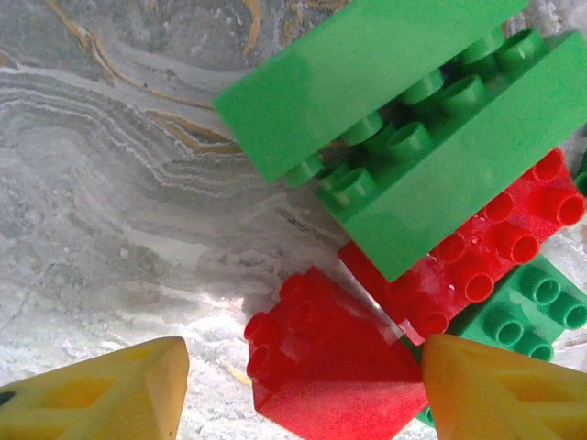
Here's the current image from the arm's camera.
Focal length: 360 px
what correction lines the end effector up with the green brick at (x=321, y=89)? horizontal and vertical
No need to be exact. right 0 centimeters / up 6 centimeters
Looking at this frame, how far are the fingertips from the red lego at (x=333, y=375)? No need to be exact. 1 centimeter
